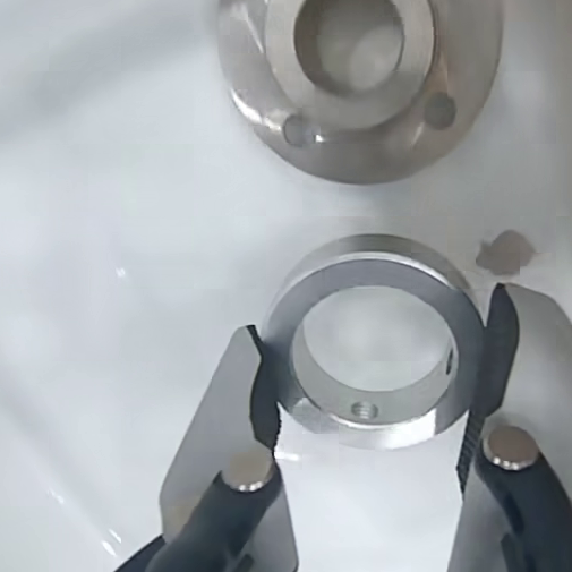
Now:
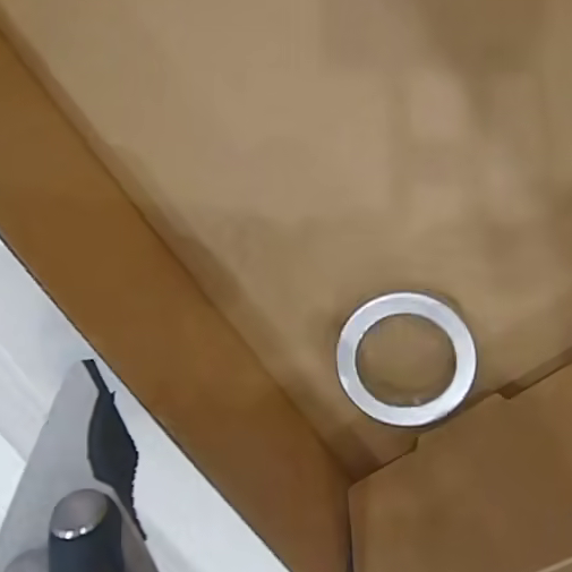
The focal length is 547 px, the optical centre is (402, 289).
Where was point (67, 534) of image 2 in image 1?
on the gripper
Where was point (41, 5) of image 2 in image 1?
out of view
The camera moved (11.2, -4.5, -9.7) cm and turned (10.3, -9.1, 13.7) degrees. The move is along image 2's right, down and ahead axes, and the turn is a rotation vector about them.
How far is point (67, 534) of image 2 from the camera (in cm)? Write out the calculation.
Match in image 1: it moves with the camera, so can't triangulate
Depth ≈ 7.4 cm
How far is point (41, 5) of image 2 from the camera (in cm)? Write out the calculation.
Match in image 1: out of view, so can't triangulate
Depth ≈ 17.6 cm
